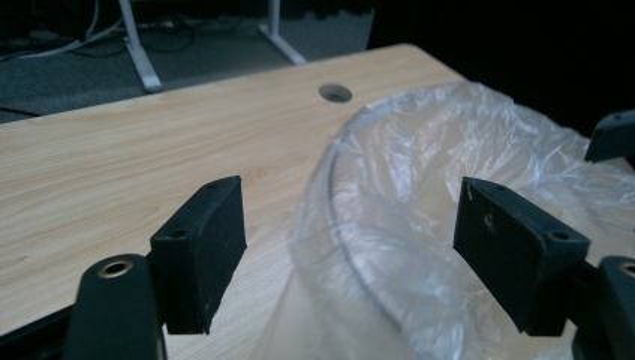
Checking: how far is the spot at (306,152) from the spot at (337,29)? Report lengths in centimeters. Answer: My estimate is 211 cm.
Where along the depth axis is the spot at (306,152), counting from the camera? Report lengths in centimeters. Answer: The spot at (306,152) sits about 38 cm away.
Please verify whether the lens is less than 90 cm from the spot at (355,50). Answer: No
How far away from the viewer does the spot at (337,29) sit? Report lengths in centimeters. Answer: That's 223 cm.
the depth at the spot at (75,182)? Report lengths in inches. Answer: It's 12 in away.
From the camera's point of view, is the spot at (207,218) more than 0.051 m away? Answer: Yes
